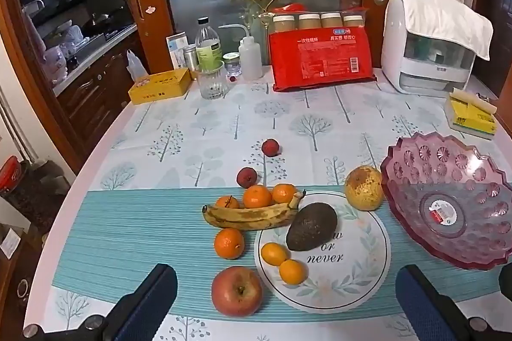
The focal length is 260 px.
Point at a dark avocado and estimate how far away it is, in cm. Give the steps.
Pixel: (314, 226)
Edges: (286, 239), (336, 214)
Size in pixels = √((336 - 286)² + (239 - 214)²) = 56 px
True size ≈ 7.8 cm
Distance = focal length · true size / size in pixels = 260 · 7.8 / 56 = 36.2 cm
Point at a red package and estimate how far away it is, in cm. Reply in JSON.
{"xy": [312, 56], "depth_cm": 59.9}
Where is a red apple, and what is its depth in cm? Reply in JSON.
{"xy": [236, 287], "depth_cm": 29.2}
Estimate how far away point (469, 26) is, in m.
0.450
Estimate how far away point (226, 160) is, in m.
0.503
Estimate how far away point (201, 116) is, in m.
0.609
